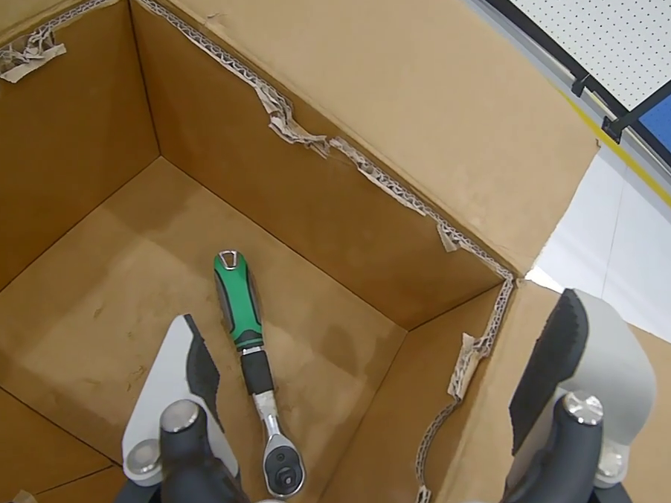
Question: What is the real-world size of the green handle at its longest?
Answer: 8.3cm

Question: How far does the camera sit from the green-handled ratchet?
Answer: 25.9cm

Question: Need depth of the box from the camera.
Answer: 20.9cm

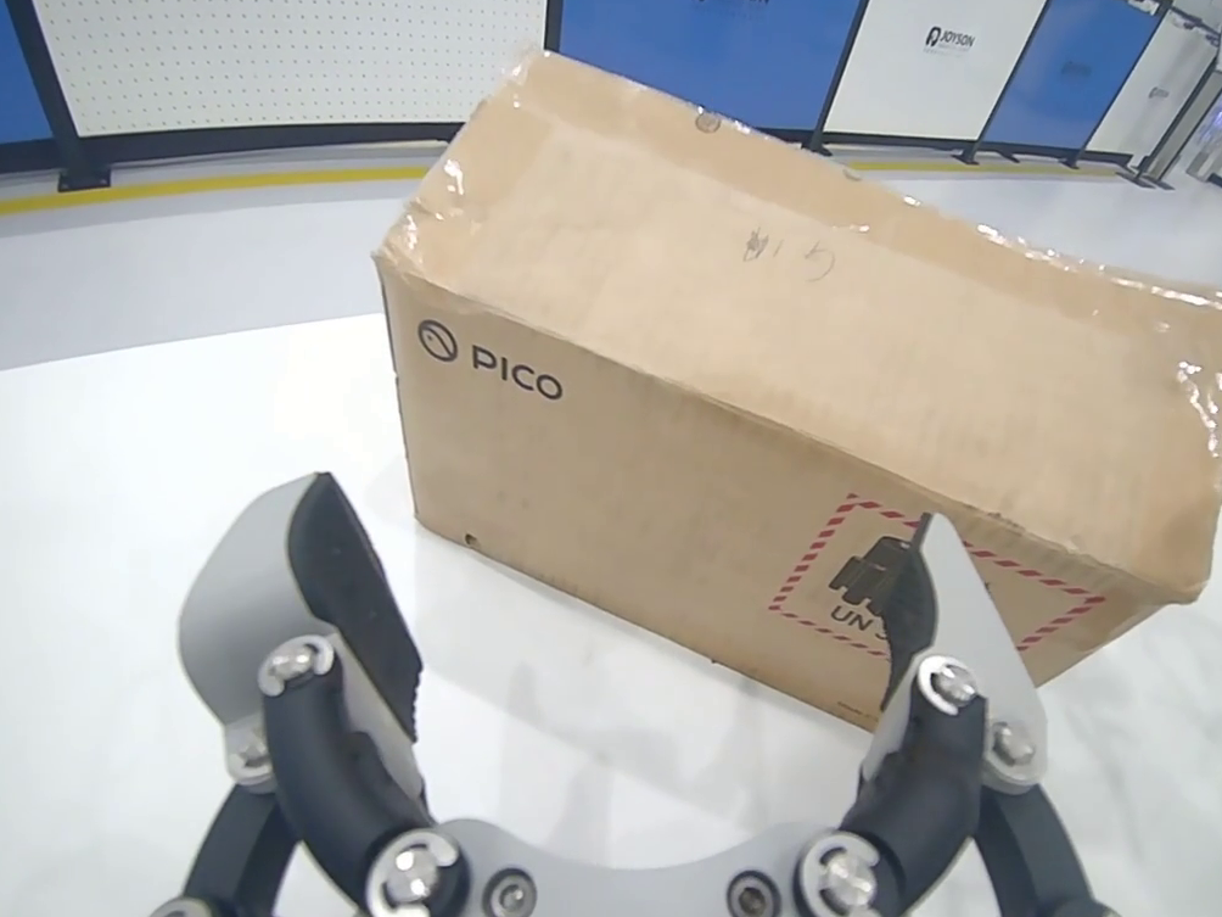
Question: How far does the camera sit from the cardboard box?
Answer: 19.8cm

